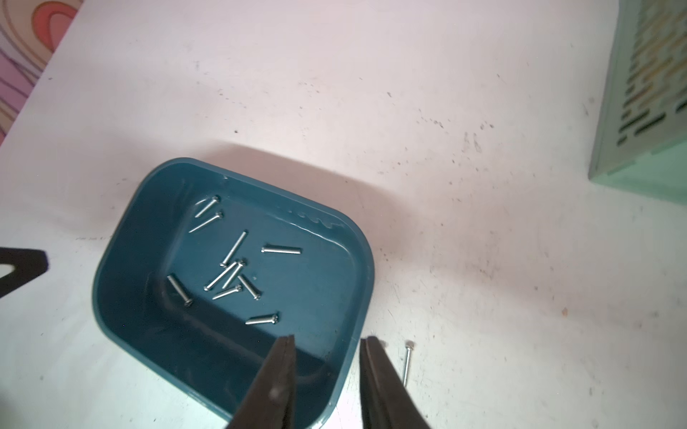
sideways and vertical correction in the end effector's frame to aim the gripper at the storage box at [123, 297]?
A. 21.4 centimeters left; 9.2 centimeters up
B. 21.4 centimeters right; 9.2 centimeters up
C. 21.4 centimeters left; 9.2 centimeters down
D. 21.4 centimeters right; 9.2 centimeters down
C.
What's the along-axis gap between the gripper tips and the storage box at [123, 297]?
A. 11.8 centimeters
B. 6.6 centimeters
A.
